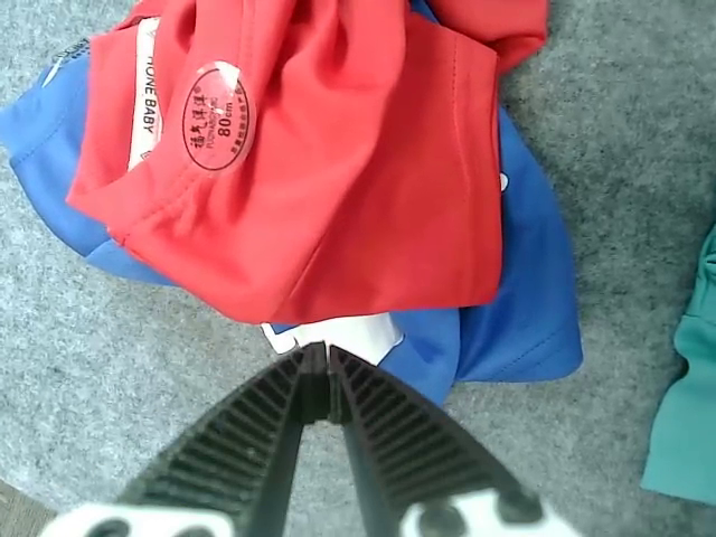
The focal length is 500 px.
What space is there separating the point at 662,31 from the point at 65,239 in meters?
0.282

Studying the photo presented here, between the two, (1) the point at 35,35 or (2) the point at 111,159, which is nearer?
(2) the point at 111,159

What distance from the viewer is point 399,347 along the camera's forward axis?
23.2 cm

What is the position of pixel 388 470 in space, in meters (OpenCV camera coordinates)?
(0.005, 0.034, 0.085)

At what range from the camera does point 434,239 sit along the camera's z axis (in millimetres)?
190

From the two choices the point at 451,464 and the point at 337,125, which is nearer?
the point at 451,464

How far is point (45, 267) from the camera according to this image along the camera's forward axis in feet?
0.952

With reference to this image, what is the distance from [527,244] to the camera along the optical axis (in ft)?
0.699

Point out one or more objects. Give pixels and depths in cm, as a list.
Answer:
- blue shirt [515, 324]: 21.8 cm
- red shirt [326, 168]: 16.0 cm

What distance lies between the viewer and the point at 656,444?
24.4 centimetres

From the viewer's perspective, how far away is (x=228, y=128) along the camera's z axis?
16.4 cm

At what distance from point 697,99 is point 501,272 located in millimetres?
126

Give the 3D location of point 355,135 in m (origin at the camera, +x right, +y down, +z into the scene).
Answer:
(-0.001, -0.042, 0.157)

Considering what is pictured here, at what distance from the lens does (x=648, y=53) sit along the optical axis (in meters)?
0.236

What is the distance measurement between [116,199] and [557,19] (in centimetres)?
21.3

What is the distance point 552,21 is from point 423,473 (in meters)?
0.234

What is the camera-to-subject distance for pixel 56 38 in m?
0.279

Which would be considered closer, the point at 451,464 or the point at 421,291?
the point at 451,464
